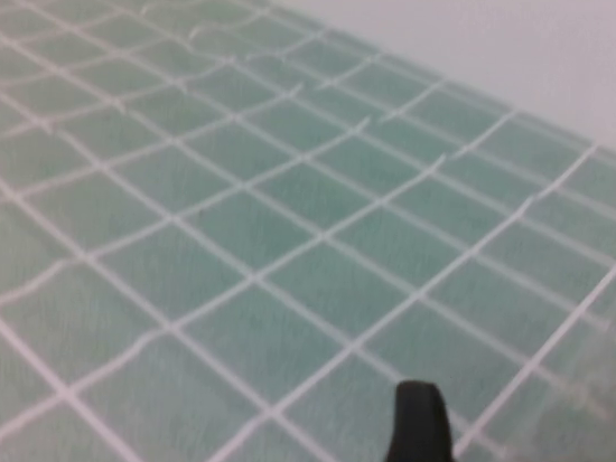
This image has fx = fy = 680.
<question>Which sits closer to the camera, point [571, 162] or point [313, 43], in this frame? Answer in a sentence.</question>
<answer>In the depth comparison of point [571, 162] and point [313, 43], the closer one is point [571, 162].</answer>
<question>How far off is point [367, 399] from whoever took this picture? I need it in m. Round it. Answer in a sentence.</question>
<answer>Point [367, 399] sits 0.21m from the camera.</answer>
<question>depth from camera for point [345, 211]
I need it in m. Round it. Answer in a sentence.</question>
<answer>Point [345, 211] sits 0.29m from the camera.</answer>
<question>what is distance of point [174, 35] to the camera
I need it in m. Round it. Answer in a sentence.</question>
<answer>Seen from the camera, point [174, 35] lies at a depth of 0.42m.</answer>
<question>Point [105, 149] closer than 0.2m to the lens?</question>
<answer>no</answer>
